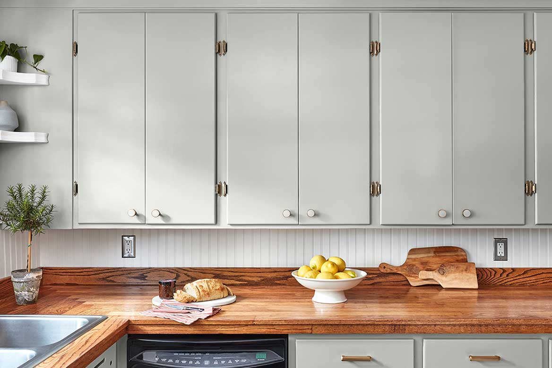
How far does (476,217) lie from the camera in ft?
7.06

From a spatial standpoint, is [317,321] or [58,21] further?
[58,21]

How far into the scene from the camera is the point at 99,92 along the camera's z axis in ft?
7.12

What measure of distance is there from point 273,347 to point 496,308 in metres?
0.93

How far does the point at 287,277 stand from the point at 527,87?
1.43 meters

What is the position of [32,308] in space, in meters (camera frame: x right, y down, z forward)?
(-1.01, 0.52, 2.01)

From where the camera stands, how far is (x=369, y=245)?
250 cm

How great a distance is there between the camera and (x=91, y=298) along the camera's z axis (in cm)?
218

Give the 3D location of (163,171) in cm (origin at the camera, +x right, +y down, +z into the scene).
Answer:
(-50, -6, 216)

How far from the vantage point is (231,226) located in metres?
2.19

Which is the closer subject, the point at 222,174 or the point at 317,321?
the point at 317,321

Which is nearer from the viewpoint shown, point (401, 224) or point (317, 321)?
point (317, 321)

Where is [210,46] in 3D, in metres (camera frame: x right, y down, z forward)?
(-0.30, -0.62, 2.17)

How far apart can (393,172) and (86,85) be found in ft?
4.68

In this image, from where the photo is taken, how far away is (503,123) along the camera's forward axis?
2.15 metres

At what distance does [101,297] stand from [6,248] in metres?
0.53

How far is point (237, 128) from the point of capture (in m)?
2.17

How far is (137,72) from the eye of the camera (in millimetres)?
2168

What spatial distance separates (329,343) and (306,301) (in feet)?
0.97

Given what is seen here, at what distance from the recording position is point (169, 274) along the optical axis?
249cm

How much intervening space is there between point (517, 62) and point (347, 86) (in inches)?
29.9
